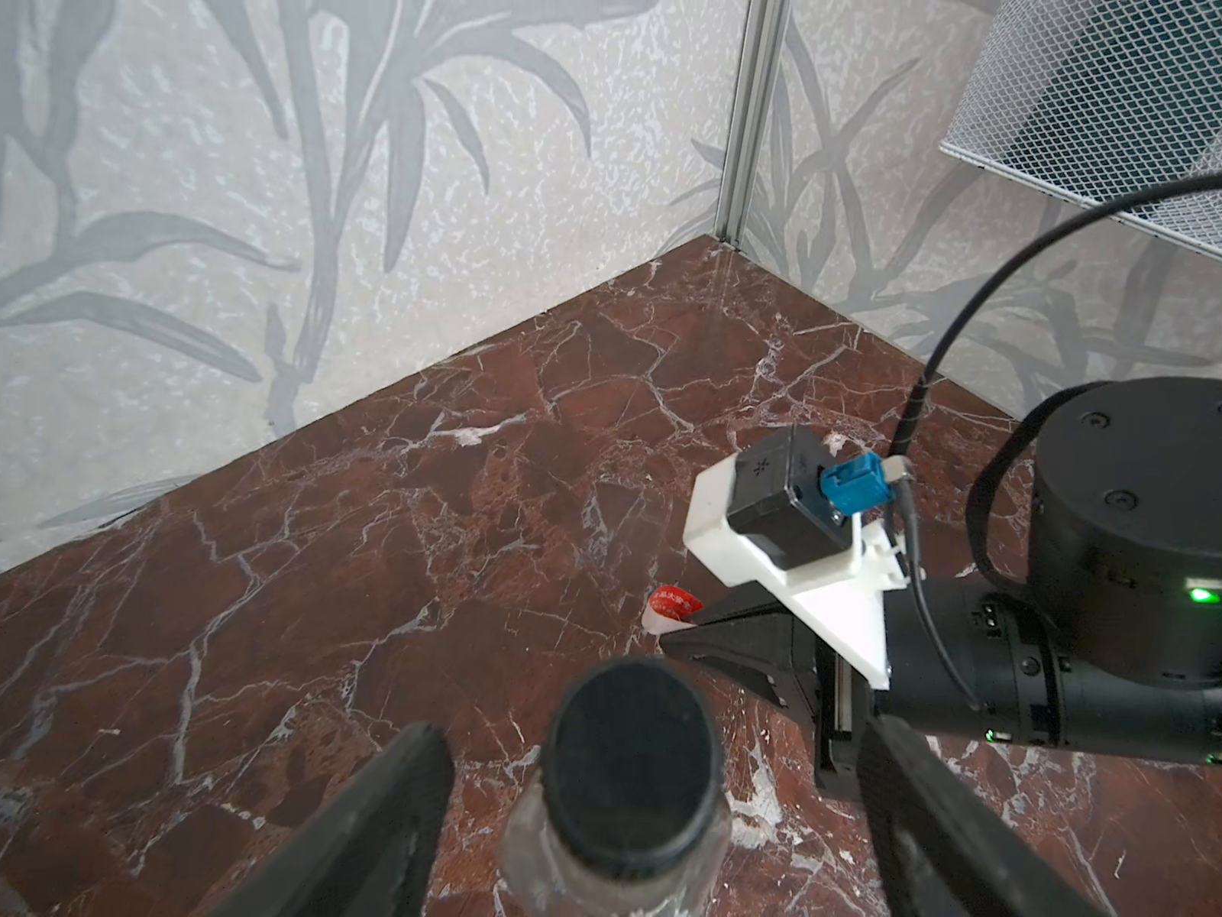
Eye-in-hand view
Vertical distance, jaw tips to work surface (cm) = 25.2
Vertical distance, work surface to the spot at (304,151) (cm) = 18.6
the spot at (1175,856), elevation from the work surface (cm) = 0.0
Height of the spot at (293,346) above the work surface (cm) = 5.5
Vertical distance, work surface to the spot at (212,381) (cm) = 5.4
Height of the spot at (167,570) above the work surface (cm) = 0.0
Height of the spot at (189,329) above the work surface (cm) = 9.6
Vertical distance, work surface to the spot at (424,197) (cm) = 13.3
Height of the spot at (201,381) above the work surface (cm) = 5.8
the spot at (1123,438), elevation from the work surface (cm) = 26.6
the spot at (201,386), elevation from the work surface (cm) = 5.3
